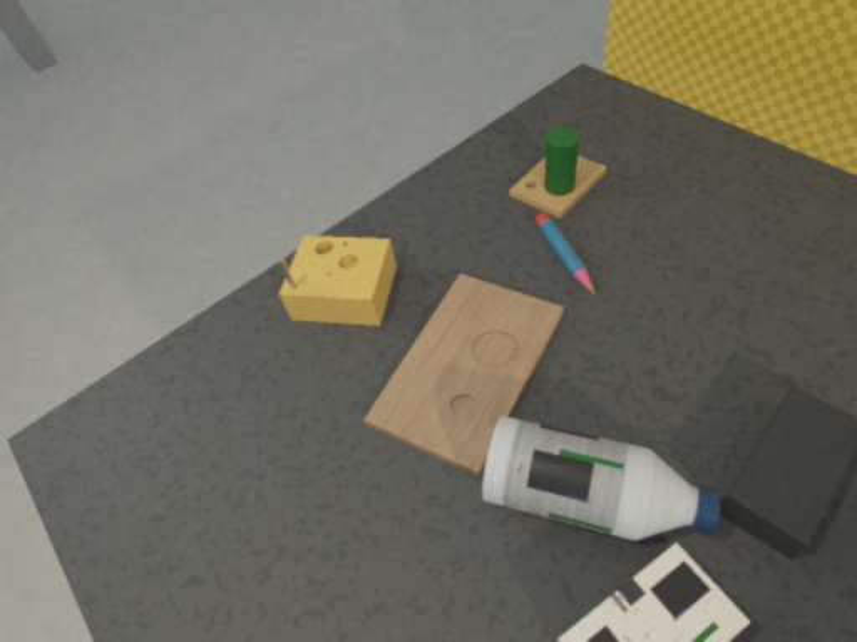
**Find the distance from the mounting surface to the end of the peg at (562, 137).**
6.3 cm

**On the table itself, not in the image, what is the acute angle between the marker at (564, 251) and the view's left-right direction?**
71°

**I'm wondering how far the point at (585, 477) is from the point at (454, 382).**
15.3 cm

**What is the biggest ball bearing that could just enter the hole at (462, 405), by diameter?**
2.1 cm

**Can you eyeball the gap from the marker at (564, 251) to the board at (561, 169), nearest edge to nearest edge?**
1.1 cm

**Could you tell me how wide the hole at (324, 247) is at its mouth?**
1.9 cm

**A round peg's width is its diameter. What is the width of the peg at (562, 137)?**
3.3 cm

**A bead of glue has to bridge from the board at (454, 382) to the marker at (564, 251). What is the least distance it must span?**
3.2 cm

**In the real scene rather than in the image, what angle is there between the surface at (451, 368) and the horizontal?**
0°

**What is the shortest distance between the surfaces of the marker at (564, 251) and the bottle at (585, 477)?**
16.2 cm

